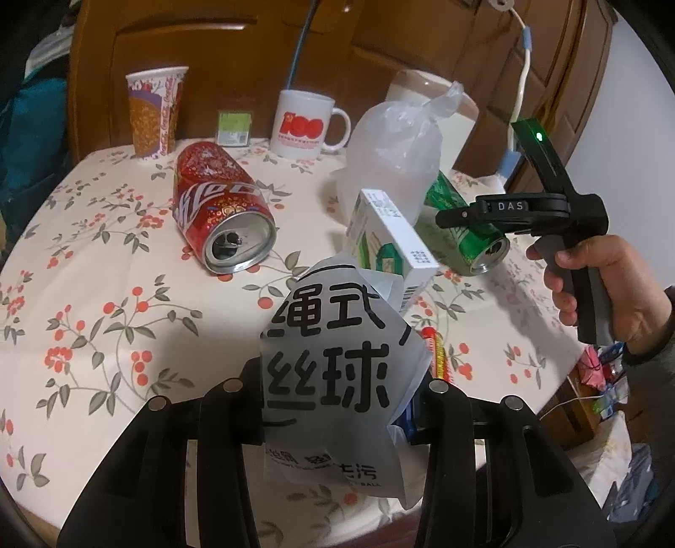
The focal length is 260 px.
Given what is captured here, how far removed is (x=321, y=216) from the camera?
0.856 ft

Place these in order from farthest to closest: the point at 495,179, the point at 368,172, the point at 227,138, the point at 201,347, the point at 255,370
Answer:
the point at 495,179
the point at 227,138
the point at 368,172
the point at 201,347
the point at 255,370

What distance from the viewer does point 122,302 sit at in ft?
0.437

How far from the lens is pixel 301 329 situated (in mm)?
72

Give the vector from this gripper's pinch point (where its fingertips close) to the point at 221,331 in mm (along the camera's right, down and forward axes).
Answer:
(-69, -1, 16)

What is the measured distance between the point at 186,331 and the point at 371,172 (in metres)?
0.180

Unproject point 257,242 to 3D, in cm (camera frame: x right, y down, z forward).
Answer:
(-5.4, -2.4, 17.5)

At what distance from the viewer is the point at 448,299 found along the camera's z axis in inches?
8.84

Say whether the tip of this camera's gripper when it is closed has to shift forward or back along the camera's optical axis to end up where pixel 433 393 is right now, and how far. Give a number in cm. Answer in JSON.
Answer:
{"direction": "back", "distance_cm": 6.2}

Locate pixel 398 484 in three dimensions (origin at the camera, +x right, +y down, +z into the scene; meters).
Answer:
(0.016, 0.053, 0.049)

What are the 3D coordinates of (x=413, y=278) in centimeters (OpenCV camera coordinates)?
(4.2, 0.1, 13.6)

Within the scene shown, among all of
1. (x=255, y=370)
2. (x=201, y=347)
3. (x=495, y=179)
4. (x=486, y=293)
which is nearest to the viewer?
(x=255, y=370)

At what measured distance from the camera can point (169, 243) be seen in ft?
0.595

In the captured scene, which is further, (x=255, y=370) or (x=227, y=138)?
(x=227, y=138)

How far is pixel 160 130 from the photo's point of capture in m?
0.240

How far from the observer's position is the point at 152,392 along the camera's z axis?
0.348 feet

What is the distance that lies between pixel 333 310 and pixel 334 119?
391 mm

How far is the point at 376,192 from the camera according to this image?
0.582ft

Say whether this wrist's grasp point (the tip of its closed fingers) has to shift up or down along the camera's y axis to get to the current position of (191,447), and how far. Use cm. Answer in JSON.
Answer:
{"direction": "down", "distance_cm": 5.0}

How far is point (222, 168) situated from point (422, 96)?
0.313 m

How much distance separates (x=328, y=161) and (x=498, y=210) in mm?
276

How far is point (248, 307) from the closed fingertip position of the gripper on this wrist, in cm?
6.8

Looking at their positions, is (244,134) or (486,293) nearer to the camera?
(486,293)

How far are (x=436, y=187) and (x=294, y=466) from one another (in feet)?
0.976

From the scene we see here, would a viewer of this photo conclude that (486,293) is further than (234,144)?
No

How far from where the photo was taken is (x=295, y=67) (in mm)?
312

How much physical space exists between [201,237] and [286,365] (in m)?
0.114
